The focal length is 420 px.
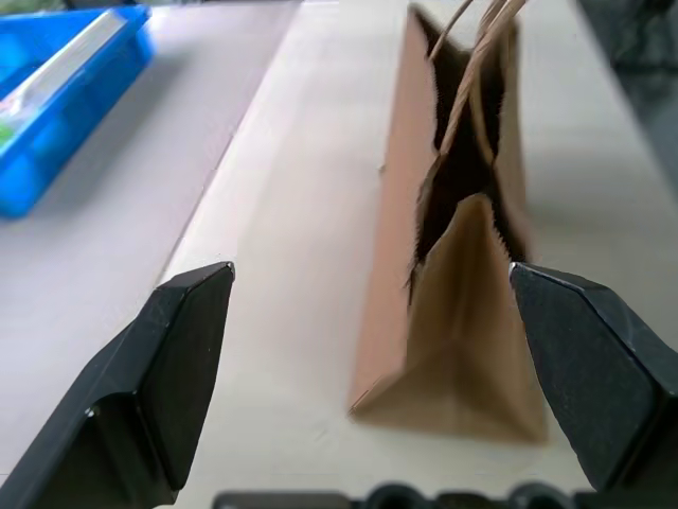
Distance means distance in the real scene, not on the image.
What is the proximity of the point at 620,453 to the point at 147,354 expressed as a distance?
7.5 centimetres

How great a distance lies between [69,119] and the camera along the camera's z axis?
1.379 feet

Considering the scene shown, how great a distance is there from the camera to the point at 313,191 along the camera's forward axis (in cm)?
35.3

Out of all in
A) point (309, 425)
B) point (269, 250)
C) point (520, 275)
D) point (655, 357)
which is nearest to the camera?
point (655, 357)

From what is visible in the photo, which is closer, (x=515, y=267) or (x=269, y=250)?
(x=515, y=267)

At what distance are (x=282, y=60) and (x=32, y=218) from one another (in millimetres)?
319

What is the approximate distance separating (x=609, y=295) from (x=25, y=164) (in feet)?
1.485

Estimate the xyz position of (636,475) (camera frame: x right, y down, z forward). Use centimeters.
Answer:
(4.7, 3.4, 6.4)

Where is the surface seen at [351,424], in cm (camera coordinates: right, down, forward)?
(0.9, 9.0, 22.6)

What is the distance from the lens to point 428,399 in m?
0.227

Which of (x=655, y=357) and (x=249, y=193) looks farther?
(x=249, y=193)

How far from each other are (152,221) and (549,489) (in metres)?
0.361

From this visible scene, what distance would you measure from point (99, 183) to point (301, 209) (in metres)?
0.209

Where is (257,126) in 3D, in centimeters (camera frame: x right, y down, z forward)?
(-7.8, -13.3, 42.3)

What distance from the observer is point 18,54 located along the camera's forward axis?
1.874 feet

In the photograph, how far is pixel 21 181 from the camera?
0.371 m

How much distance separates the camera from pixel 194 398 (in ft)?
0.243

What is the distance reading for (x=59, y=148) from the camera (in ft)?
1.349

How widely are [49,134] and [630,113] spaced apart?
53.3 centimetres

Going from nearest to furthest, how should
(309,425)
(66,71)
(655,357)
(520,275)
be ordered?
(655,357), (520,275), (309,425), (66,71)

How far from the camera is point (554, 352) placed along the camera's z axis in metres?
0.084

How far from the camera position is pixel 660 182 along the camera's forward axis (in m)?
0.307
